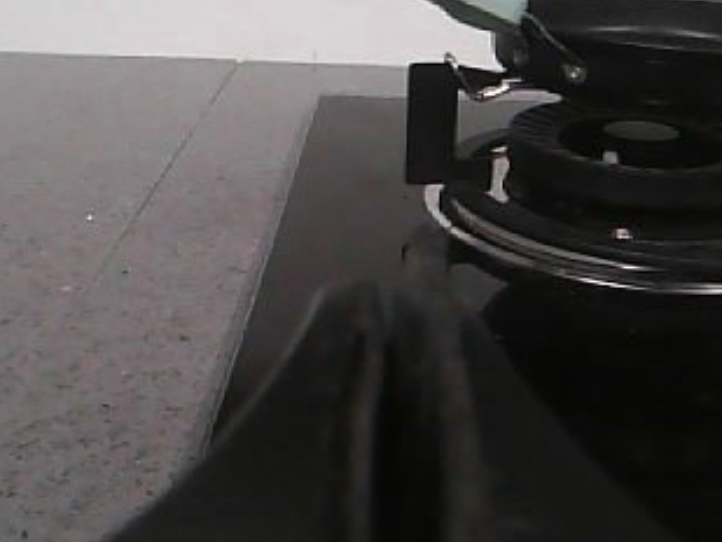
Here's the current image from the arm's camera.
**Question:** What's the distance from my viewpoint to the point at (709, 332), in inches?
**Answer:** Around 14.9 in

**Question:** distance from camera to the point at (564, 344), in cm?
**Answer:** Around 37.2 cm

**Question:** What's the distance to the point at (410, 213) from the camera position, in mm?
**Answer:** Around 479 mm

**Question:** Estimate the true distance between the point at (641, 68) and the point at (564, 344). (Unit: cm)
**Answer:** Around 9.4 cm

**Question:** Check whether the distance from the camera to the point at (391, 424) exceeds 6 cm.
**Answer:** Yes

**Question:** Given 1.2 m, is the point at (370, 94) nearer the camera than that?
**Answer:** Yes

